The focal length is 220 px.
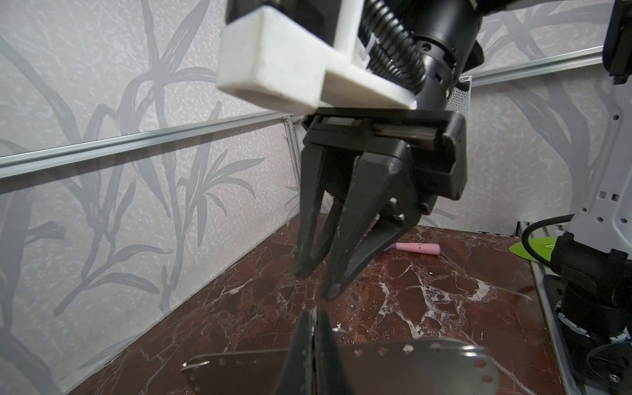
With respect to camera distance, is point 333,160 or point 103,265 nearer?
point 333,160

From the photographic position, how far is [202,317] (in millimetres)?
515

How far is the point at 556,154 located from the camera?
525mm

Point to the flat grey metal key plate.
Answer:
[393, 365]

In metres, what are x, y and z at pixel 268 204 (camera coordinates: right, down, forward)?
(-0.179, 0.030, 0.860)

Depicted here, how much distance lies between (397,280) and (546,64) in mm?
538

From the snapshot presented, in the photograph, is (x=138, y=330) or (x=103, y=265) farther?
(x=138, y=330)

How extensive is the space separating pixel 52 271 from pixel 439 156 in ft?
2.15

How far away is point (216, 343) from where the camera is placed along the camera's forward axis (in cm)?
44.8

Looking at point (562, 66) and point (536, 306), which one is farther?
point (562, 66)

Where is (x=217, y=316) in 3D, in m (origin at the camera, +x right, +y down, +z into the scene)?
(-0.224, 0.258, 0.509)

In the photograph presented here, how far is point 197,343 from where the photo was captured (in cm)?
45.7

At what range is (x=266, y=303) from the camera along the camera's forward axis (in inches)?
20.50

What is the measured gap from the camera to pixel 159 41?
54.0cm

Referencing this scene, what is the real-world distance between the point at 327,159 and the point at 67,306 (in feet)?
2.04

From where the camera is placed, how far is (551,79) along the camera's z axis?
0.49 metres

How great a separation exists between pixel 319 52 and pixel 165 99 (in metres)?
0.64

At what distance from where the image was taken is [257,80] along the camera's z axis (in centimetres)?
6.5
